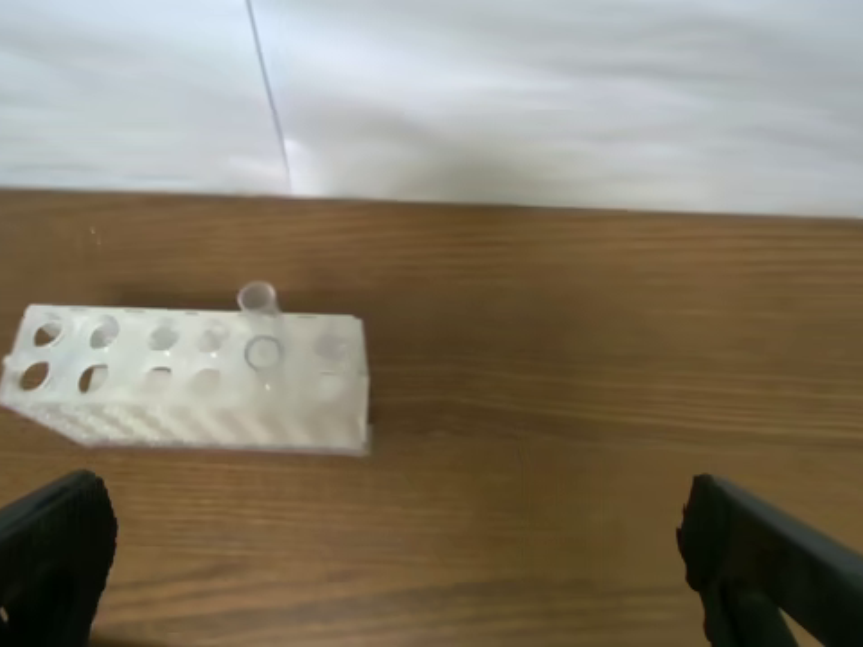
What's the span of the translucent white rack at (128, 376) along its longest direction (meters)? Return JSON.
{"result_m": 0.181}

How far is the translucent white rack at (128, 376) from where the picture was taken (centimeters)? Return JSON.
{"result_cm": 29.3}

